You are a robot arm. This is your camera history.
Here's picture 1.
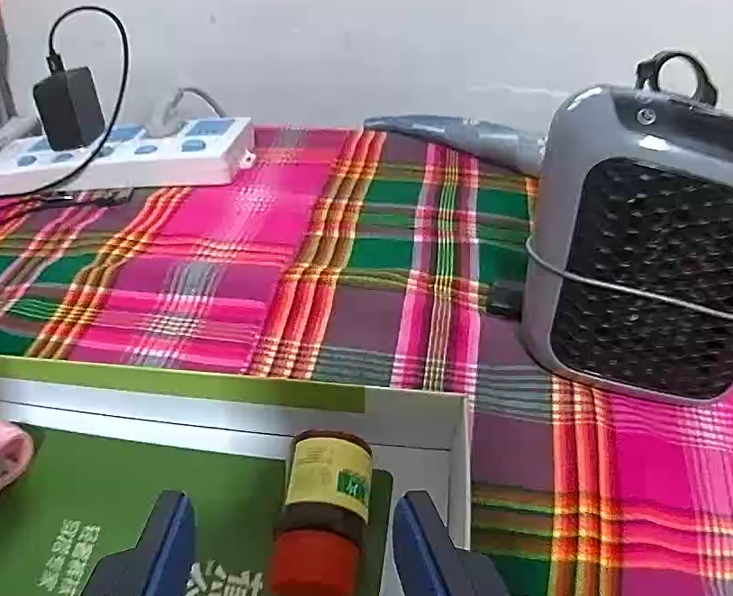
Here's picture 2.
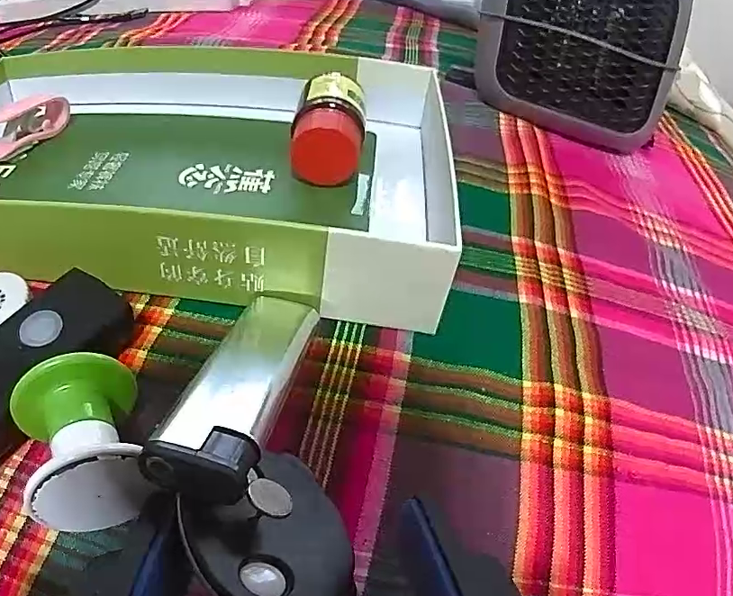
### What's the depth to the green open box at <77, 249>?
Estimated at 16 cm.

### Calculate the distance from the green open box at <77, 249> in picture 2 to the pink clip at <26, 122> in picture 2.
Somewhere around 12 cm.

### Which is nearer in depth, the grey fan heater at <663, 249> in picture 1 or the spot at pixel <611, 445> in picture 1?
the grey fan heater at <663, 249> in picture 1

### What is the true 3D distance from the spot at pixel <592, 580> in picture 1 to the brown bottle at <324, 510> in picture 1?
10 cm or so.

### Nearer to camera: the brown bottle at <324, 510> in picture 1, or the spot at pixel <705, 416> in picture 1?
The brown bottle at <324, 510> in picture 1 is in front.

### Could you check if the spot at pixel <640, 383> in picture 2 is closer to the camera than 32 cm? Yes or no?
Yes.

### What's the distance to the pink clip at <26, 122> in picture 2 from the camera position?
It's about 22 cm away.

